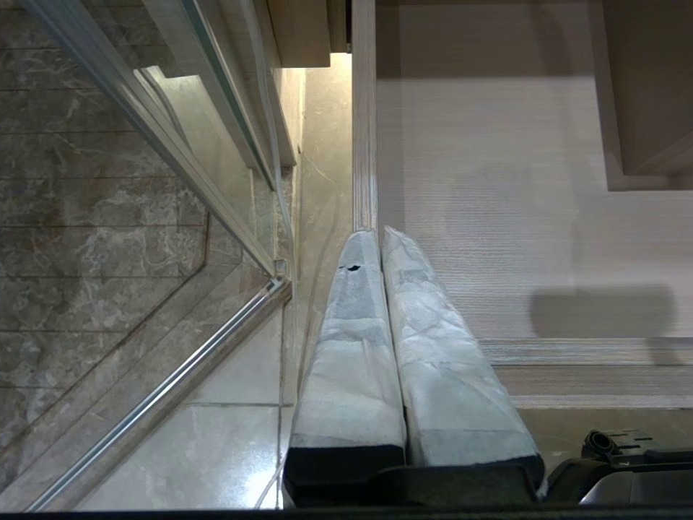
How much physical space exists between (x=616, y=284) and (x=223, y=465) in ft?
1.745

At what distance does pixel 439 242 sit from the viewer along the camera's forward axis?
0.448 metres

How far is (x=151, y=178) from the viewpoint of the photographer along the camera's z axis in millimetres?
742

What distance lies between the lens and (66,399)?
2.129 feet

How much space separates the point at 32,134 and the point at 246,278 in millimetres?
441

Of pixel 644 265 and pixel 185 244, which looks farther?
pixel 185 244

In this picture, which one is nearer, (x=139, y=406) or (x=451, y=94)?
(x=451, y=94)

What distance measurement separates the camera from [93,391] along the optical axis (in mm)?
651

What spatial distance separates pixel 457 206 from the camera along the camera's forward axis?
0.456 metres

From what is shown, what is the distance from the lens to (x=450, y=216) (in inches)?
17.86

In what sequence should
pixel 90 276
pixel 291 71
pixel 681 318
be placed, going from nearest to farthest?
pixel 681 318 → pixel 291 71 → pixel 90 276

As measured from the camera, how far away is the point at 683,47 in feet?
1.245

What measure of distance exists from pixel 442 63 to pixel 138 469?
25.36 inches

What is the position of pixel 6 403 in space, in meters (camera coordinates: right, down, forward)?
(-0.484, 0.204, 0.652)

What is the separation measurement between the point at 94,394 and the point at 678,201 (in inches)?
29.30

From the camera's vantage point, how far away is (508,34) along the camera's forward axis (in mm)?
498

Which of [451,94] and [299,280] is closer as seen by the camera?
[451,94]

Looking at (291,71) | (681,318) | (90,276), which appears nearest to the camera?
(681,318)

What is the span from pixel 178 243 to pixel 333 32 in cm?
38.8

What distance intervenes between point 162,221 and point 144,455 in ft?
1.122

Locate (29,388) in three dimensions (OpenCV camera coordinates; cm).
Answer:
(-45.3, 18.3, 65.5)

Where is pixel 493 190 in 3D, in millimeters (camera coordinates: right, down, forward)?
(142, -68, 460)

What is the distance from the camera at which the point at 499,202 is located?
0.457 metres
